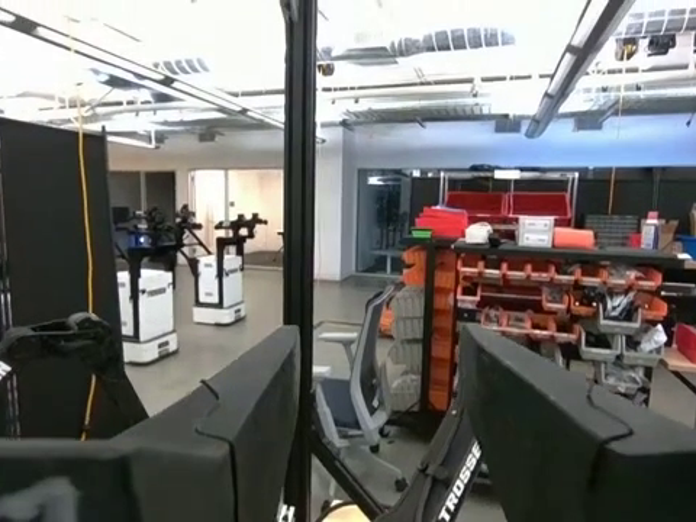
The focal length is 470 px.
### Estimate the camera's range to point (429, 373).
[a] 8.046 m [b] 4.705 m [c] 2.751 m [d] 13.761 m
c

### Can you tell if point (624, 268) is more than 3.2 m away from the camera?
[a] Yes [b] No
b

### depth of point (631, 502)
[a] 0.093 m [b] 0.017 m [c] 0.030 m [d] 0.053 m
d

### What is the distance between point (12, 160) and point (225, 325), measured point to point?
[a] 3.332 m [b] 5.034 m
a

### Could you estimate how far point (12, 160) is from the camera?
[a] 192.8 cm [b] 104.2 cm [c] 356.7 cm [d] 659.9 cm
a

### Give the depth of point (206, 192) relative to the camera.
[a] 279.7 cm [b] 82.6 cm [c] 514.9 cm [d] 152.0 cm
c

